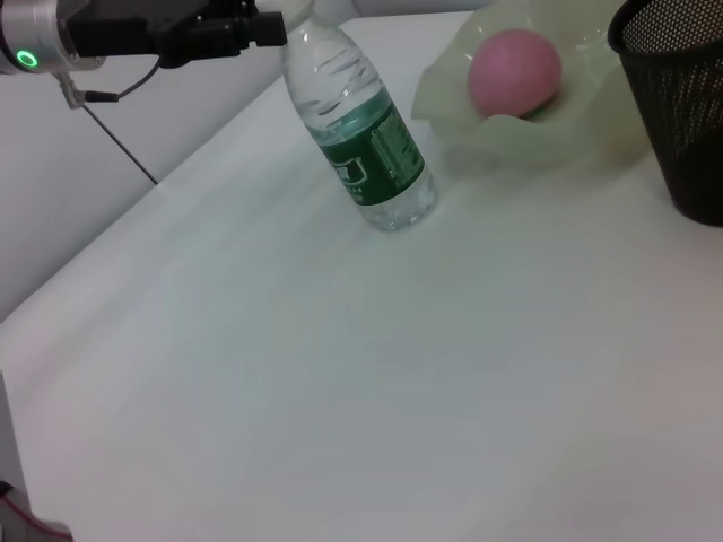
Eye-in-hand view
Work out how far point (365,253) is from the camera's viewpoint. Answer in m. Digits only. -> 0.500
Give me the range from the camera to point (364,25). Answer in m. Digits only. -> 0.883
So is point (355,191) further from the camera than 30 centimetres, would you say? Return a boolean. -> True
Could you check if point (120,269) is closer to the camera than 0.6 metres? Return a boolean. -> False
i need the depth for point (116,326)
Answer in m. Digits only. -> 0.631
